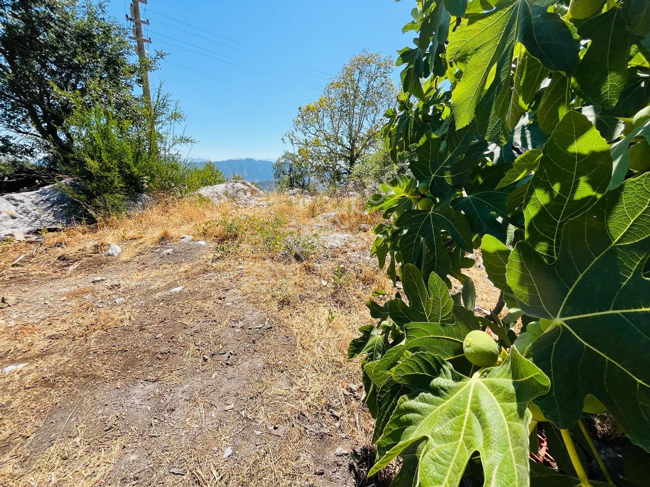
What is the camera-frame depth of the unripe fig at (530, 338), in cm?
43.6
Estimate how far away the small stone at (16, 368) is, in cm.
202.5
